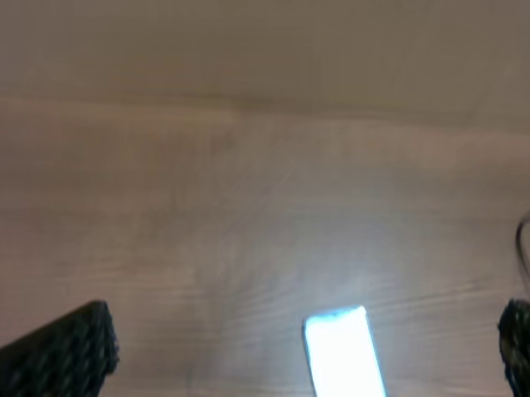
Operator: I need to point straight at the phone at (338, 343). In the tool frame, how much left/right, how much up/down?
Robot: You'd move 5.0 cm to the right and 27.4 cm down.
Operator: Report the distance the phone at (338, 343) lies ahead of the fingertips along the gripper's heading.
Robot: 23.7 cm more.
